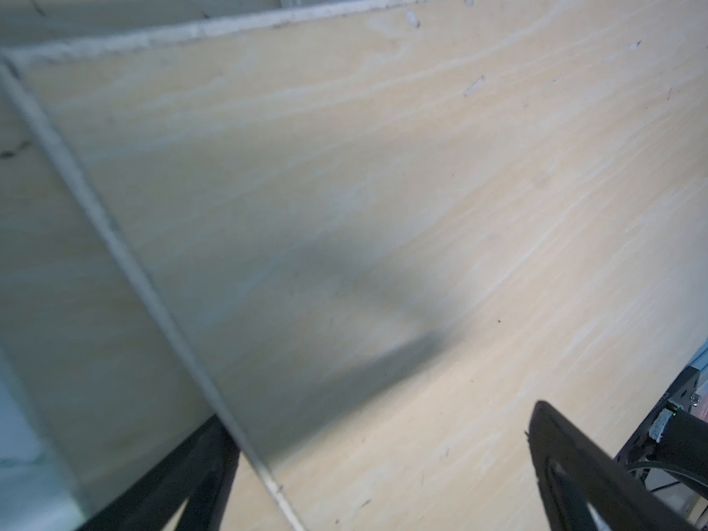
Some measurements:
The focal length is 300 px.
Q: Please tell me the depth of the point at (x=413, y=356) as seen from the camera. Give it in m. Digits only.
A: 0.119
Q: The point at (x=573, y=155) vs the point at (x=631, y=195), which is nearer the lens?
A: point at (x=573, y=155)
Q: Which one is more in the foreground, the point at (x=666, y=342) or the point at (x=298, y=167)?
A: point at (x=298, y=167)
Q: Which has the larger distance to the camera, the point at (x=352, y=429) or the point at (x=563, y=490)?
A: point at (x=352, y=429)
